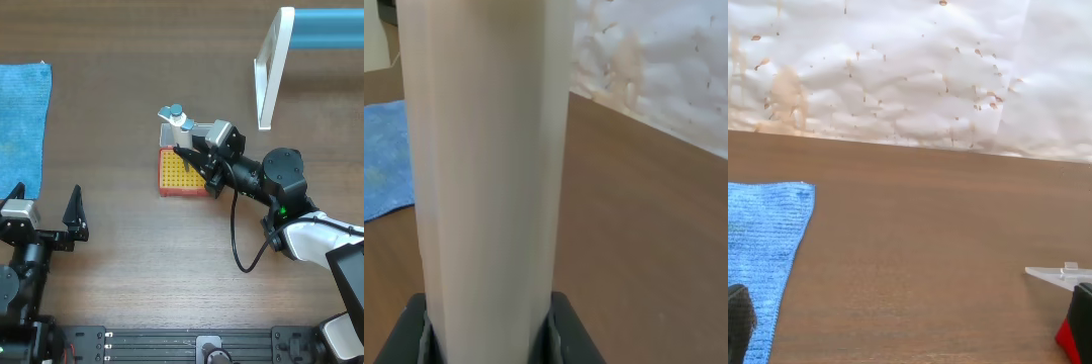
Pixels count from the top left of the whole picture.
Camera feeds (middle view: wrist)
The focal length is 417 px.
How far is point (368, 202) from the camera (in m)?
0.436
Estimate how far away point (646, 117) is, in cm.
59.7
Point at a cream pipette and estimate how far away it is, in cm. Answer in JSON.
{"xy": [482, 169], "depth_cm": 6.0}
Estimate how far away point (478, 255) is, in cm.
6.6
